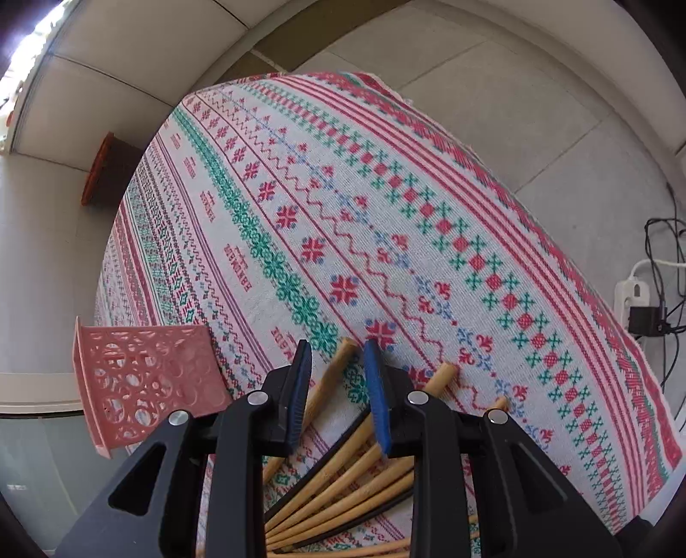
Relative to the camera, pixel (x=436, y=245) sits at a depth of 0.115 m.
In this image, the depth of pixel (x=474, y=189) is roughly 0.109 m.
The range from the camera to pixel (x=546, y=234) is 0.097 m.
